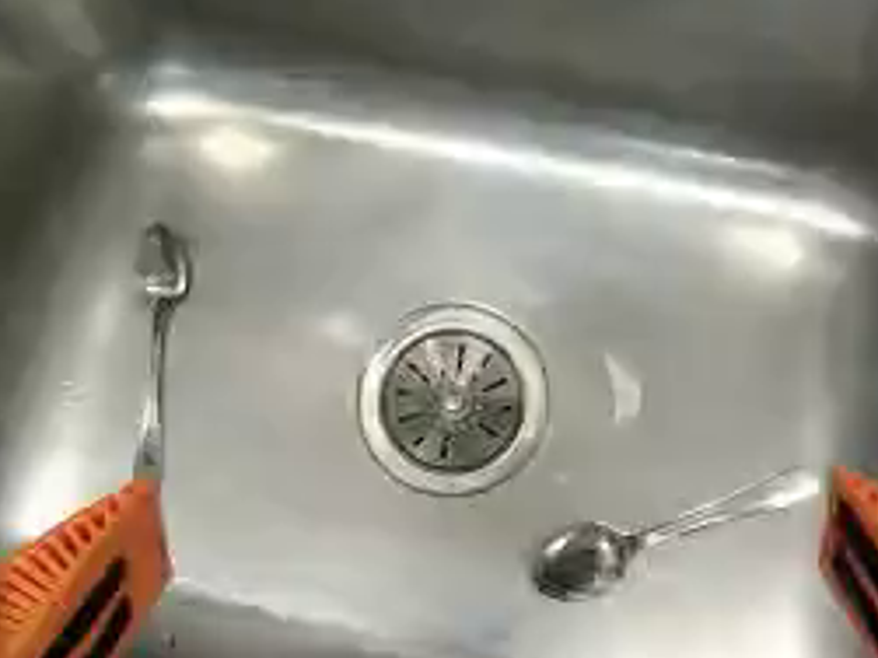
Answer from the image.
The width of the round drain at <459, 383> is eleven centimetres.
